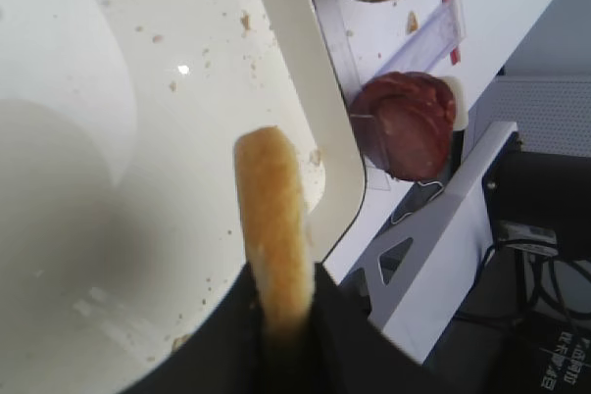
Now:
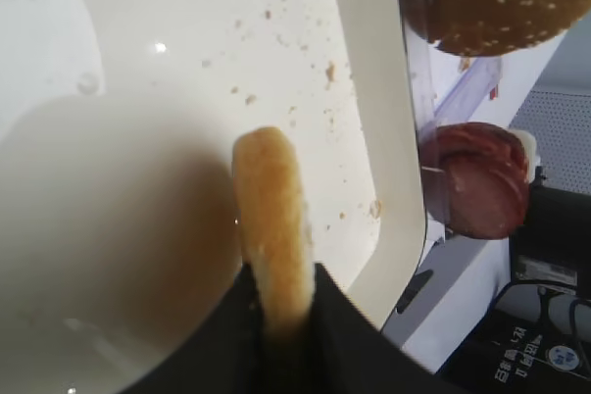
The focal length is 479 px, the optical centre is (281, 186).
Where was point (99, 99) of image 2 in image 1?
[2, 24]
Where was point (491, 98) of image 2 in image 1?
[453, 63]
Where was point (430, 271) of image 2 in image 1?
[410, 240]
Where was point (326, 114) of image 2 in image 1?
[246, 60]
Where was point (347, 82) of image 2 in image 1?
[267, 32]
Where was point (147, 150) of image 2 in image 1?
[52, 71]
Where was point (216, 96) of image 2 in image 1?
[119, 32]
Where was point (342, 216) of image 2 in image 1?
hidden
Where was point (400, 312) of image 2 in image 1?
[386, 283]
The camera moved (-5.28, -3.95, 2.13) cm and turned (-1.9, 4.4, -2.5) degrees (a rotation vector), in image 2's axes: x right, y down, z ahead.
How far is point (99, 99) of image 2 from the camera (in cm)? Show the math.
Same point in image 1: (2, 24)
Lens distortion: small
Without the rotation = (2, 24) rotated by (1.9, -4.4, 2.5) degrees = (-45, -16)
Shift in x = -45 - 99 = -144 px
Pixels from centre = -45 - 281 = -326 px
Depth = (focal length * move right - pixels from centre * move ahead) / shift = (479 * (-5.28) - (-326) * 2.13) / (-144) = (-2529.12 - (-694.38)) / (-144) = -1834.74 / (-144) = 12.7 cm
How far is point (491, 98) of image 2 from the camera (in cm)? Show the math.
Same point in image 1: (453, 63)
Lens distortion: small
Without the rotation = (453, 63) rotated by (1.9, -4.4, 2.5) degrees = (419, 56)
Shift in x = 419 - 491 = -72 px
Pixels from centre = 419 - 281 = 138 px
Depth = (focal length * move right - pixels from centre * move ahead) / shift = (479 * (-5.28) - 138 * 2.13) / (-72) = (-2529.12 - 293.94) / (-72) = -2823.06 / (-72) = 39.2 cm
